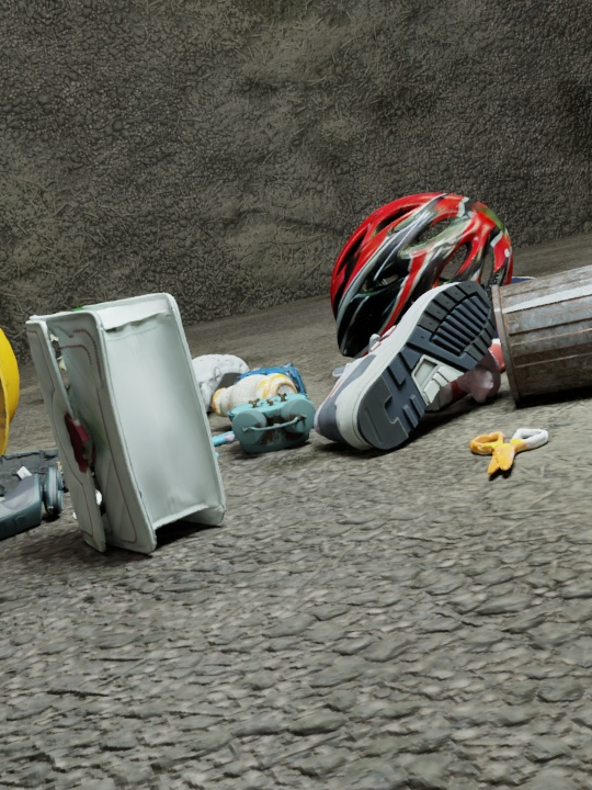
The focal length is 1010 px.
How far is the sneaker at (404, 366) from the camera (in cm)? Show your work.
Opposite edges: (328, 438), (487, 289)
True size parallel to the image plane ~ 22.2 cm
Size in pixels = sqrt((487 - 328)**2 + (438 - 289)**2) = 218 px
Distance = focal length * true size / size in pixels = 1010 * 22.2 / 218 = 102.9 cm
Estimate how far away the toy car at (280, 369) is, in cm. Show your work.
Opposite edges: (235, 377), (307, 393)
True size parallel to the image plane ~ 9.5 cm
Size in pixels = sqrt((307 - 235)**2 + (393 - 377)**2) = 74 px
Distance = focal length * true size / size in pixels = 1010 * 9.5 / 74 = 129.7 cm
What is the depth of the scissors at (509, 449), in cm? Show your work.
Opposite edges: (472, 452), (549, 433)
True size parallel to the image plane ~ 6.5 cm
Size in pixels = sqrt((549 - 472)**2 + (452 - 433)**2) = 79 px
Distance = focal length * true size / size in pixels = 1010 * 6.5 / 79 = 83.1 cm
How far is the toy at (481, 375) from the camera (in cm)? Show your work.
Opposite edges: (502, 350), (456, 396)
True size parallel to the image plane ~ 7.1 cm
Size in pixels = sqrt((502 - 456)**2 + (396 - 350)**2) = 65 px
Distance = focal length * true size / size in pixels = 1010 * 7.1 / 65 = 110.3 cm
